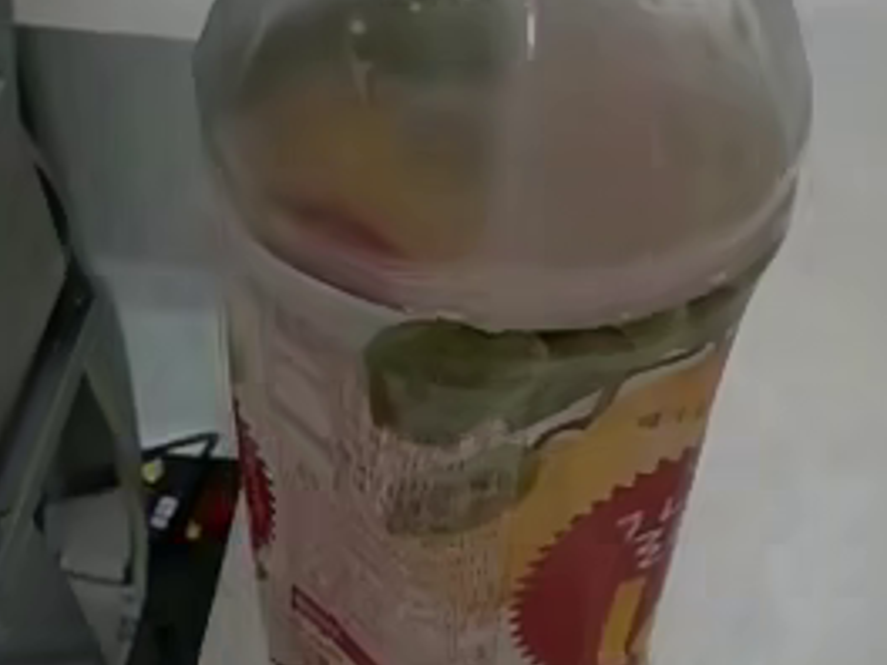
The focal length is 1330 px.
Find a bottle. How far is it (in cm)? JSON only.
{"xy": [498, 139], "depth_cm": 11.9}
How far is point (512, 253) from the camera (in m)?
0.124
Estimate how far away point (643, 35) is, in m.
0.119
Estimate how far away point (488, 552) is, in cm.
15.8
